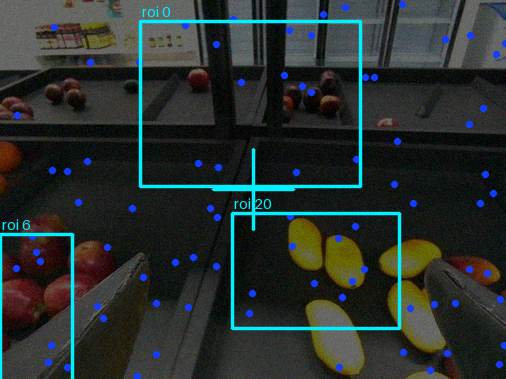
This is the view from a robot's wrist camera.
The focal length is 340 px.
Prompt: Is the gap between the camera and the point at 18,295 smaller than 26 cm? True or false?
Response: false

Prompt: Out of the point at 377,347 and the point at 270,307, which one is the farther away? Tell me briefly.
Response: The point at 270,307 is deeper.

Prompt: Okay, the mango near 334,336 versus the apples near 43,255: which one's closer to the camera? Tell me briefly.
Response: Going with the mango.

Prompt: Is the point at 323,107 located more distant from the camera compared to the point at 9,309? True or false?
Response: true

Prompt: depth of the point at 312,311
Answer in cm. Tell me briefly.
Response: It's about 50.2 cm away.

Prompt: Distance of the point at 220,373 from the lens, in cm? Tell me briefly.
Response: Roughly 47.1 cm from the viewpoint.

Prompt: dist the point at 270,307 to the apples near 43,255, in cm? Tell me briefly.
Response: roughly 41.2 cm

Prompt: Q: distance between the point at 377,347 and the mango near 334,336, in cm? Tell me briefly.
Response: That's roughly 7.7 cm.

